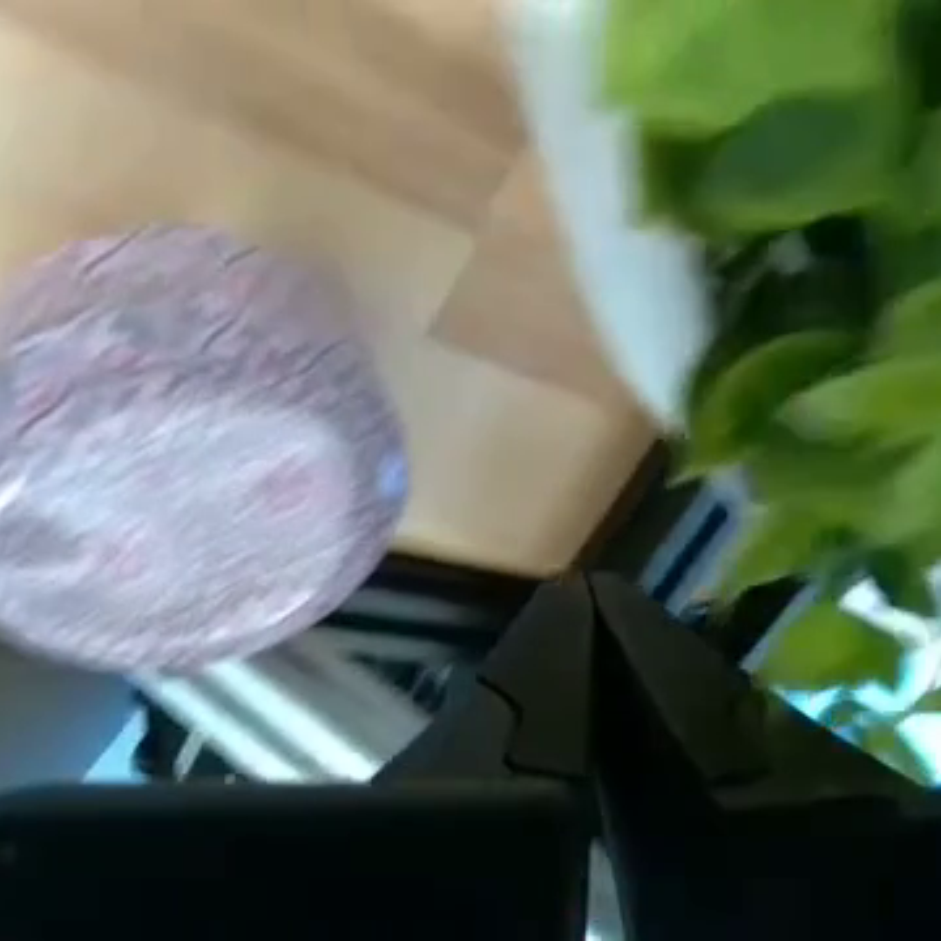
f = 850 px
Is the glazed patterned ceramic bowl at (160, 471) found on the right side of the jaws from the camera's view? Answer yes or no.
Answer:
no
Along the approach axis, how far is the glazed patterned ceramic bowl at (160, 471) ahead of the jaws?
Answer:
7 mm
